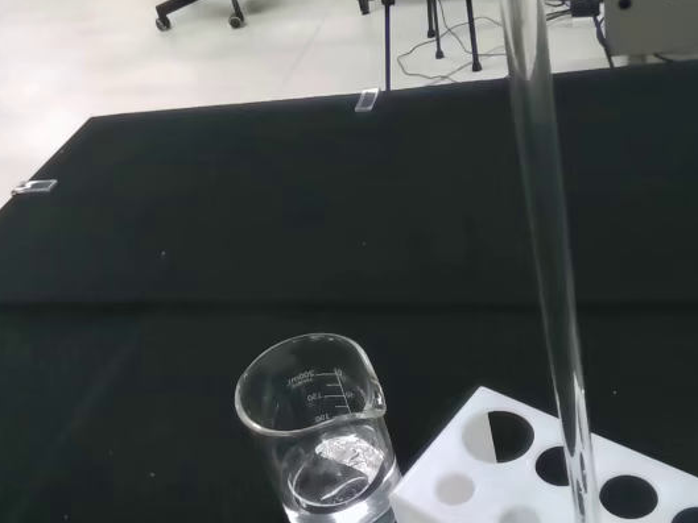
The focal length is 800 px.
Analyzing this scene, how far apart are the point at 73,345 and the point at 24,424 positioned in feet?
0.252

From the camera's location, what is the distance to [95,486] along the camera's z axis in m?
0.500

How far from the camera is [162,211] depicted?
2.475 feet

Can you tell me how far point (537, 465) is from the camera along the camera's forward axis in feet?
1.113

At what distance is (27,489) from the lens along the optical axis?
51.1 cm

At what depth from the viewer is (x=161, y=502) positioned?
0.478m

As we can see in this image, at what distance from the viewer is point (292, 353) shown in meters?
0.418

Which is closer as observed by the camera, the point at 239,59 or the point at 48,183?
the point at 48,183

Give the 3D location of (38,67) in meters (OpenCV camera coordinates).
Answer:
(-1.300, -0.816, 3.463)

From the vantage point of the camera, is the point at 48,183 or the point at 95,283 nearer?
the point at 95,283

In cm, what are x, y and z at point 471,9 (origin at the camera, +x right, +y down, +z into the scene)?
(39.2, -80.6, 258.5)

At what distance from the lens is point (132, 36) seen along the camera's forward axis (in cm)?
351.4

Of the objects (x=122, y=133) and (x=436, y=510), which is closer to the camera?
(x=436, y=510)

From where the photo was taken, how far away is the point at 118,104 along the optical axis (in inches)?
116.67

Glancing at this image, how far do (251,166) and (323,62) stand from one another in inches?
84.71

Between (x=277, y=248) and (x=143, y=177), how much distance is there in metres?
0.226

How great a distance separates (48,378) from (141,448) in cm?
12.1

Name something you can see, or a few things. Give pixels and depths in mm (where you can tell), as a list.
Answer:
- rack (512, 494): 322 mm
- beaker (321, 448)
- rod (554, 297)
